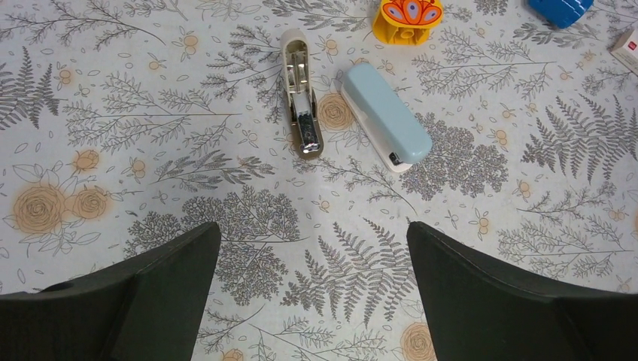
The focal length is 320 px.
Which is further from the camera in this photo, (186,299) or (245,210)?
(245,210)

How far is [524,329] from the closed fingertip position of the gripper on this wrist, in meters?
0.095

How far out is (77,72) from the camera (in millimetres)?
297

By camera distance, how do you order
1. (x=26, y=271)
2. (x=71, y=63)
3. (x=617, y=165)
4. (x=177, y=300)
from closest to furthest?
(x=177, y=300) < (x=26, y=271) < (x=71, y=63) < (x=617, y=165)

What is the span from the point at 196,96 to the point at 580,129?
0.409 m

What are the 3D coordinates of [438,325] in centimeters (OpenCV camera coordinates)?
(4.2, 5.0, 11.4)

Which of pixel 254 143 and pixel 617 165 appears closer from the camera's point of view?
pixel 254 143

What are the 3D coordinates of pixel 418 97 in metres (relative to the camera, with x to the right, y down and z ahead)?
(0.102, -0.090, 0.335)

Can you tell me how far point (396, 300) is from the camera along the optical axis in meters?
0.307

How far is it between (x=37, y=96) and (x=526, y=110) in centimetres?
48.4

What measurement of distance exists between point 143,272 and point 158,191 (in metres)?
0.232

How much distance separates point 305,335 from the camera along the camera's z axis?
293 millimetres

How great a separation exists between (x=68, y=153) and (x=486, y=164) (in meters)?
0.402

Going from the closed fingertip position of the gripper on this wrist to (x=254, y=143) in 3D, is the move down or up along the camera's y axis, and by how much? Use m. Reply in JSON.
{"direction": "up", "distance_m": 0.058}

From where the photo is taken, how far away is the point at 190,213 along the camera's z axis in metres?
0.294

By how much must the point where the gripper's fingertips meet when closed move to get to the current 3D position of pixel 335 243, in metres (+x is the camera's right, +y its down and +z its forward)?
(0.017, 0.037, 0.157)

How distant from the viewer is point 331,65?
1.077 feet

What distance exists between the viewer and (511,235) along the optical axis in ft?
1.078

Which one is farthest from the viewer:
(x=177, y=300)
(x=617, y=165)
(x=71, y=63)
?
(x=617, y=165)

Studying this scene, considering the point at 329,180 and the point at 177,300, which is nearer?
the point at 177,300

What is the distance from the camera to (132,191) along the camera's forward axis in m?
0.290

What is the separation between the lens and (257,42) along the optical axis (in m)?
0.322

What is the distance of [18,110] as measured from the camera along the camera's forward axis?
28.7 cm

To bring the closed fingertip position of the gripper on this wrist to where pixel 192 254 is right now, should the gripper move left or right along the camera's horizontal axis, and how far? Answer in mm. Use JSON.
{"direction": "left", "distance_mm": 44}

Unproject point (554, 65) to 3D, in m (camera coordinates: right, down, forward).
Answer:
(0.263, -0.133, 0.360)

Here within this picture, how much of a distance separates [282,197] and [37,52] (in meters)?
0.262

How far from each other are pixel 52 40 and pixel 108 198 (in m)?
0.158
